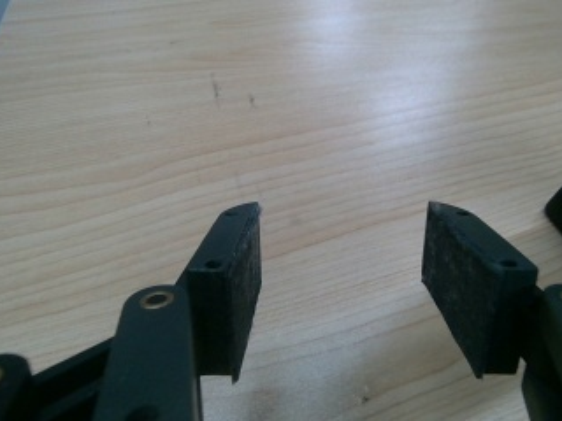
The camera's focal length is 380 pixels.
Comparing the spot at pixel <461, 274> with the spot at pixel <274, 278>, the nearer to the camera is the spot at pixel <461, 274>.
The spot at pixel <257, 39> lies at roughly 30 cm from the camera.
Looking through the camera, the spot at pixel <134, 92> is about 25 cm away.
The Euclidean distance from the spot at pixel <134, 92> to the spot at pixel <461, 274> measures 24 cm.
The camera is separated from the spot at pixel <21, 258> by 17 cm.
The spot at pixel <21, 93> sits 26 cm from the camera.
